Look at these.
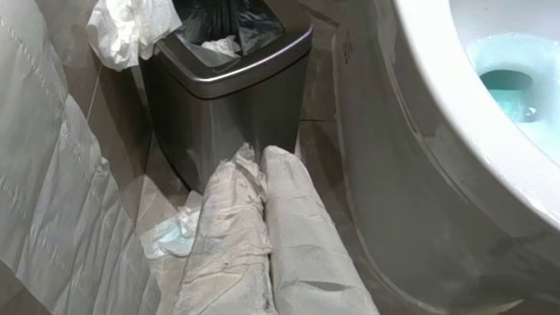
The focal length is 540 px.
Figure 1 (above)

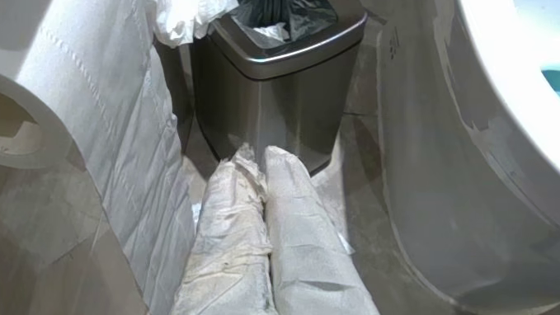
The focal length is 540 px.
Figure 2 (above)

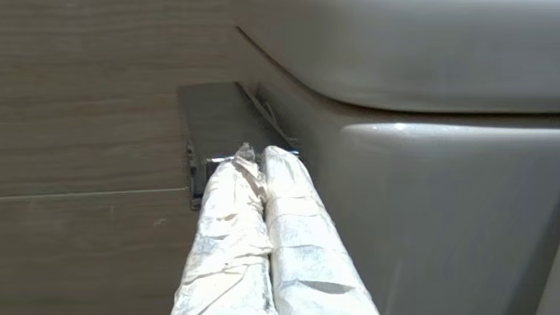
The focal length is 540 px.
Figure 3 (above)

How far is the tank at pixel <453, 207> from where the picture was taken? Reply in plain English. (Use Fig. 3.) The depth is 137 millimeters.
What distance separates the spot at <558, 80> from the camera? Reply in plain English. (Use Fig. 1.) Approximately 687 millimeters.
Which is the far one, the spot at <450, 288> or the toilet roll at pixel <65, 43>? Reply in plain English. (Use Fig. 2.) Looks like the spot at <450, 288>.
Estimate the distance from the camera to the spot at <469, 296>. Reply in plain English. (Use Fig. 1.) About 698 millimeters.
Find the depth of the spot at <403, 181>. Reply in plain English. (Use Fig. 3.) I'd estimate 137 millimeters.
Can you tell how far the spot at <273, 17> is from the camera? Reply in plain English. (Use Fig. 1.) Somewhere near 689 millimeters.
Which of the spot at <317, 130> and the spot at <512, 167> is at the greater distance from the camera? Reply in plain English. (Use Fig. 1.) The spot at <317, 130> sits farther back.
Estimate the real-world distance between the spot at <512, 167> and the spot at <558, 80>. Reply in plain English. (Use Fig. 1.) Approximately 334 millimeters.
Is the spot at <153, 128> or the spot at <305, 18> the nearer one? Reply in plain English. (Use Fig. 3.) That would be the spot at <305, 18>.
